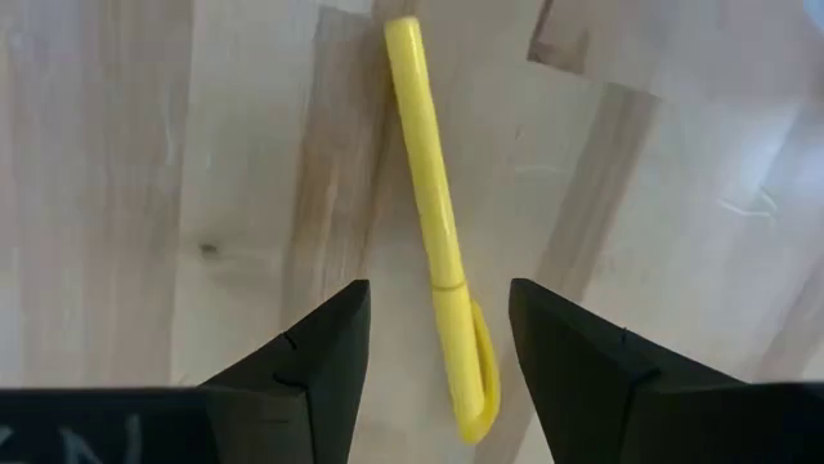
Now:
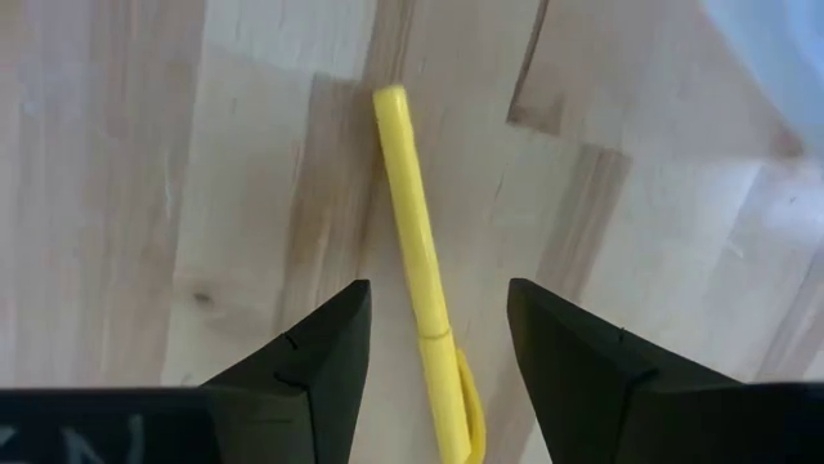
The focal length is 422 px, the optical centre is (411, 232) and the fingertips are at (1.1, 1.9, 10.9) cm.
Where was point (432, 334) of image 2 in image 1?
[445, 285]
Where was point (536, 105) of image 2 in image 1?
[559, 40]
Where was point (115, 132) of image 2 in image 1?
[112, 71]
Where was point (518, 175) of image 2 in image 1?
[538, 118]
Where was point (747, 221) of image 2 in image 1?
[780, 174]
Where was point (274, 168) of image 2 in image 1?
[280, 111]
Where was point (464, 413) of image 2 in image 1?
[477, 368]
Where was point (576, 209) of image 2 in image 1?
[599, 156]
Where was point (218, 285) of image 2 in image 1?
[224, 237]
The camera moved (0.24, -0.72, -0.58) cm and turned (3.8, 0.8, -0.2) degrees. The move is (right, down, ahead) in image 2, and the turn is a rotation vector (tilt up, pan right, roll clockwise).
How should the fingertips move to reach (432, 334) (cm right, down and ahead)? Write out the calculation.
Match in image 1: (445, 285)
Lens distortion: small
Corrected for the turn = (445, 285) rotated by (-3.8, -0.8, 0.2) degrees = (439, 314)
Shift in y = 314 - 334 = -20 px
Pixels from centre = 314 - 232 = 82 px
Depth = (focal length × move down - pixels from centre × move ahead) / shift = (422 × (-0.72) - 82 × (-0.58)) / (-20) = (-303.84 - (-47.56)) / (-20) = -256.28 / (-20) = 12.8 cm
Right of the camera = (x - centre x) × depth / focal length = (432 - 411) × 12.8 / 422 = 0.6 cm
Down from the camera = (y - centre y) × depth / focal length = (334 - 232) × 12.8 / 422 = 3.1 cm
From the fingertips = (right, down, depth) - fingertips = (0.6, 3.1, 12.8) - (1.1, 1.9, 10.9) = (-0.5, 1.2, 1.9) cm
Between the fingers? no
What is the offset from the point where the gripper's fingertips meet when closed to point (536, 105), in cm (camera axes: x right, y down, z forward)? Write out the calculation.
Match in image 1: (559, 40)
Lens distortion: small
Corrected for the turn = (559, 40) rotated by (-3.8, -0.8, 0.2) degrees = (549, 74)
Shift in y = 74 - 105 = -31 px
Pixels from centre = 74 - 232 = -158 px
Depth = (focal length × move down - pixels from centre × move ahead) / shift = (422 × (-0.72) - (-158) × (-0.58)) / (-31) = (-303.84 - 91.64) / (-31) = -395.48 / (-31) = 12.8 cm
Right of the camera = (x - centre x) × depth / focal length = (536 - 411) × 12.8 / 422 = 3.8 cm
Down from the camera = (y - centre y) × depth / focal length = (105 - 232) × 12.8 / 422 = -3.9 cm
From the fingertips = (right, down, depth) - fingertips = (3.8, -3.9, 12.8) - (1.1, 1.9, 10.9) = (2.7, -5.8, 1.9) cm
Between the fingers? no
